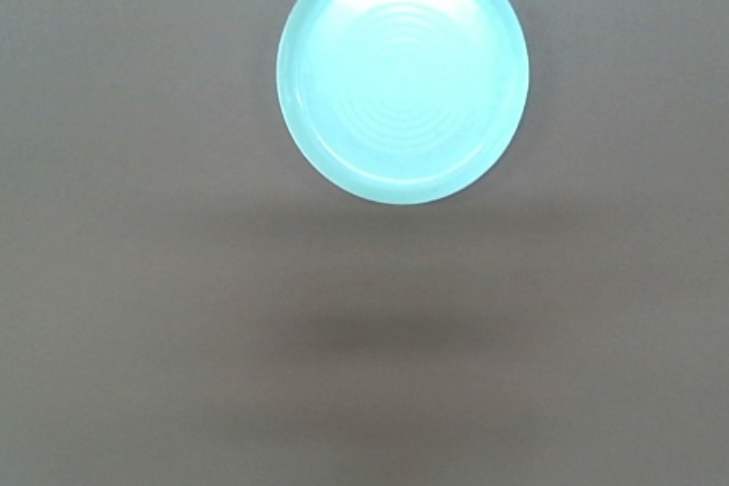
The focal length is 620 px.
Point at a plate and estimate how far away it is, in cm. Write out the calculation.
Position in the image: (403, 56)
Edges: (277, 72), (527, 72)
Size in pixels = 527 - 277 = 250 px
True size ≈ 18.6 cm
Depth = focal length * true size / size in pixels = 620 * 18.6 / 250 = 46.1 cm
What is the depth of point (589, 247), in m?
0.500
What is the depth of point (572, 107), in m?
0.465
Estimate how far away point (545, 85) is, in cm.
46.0
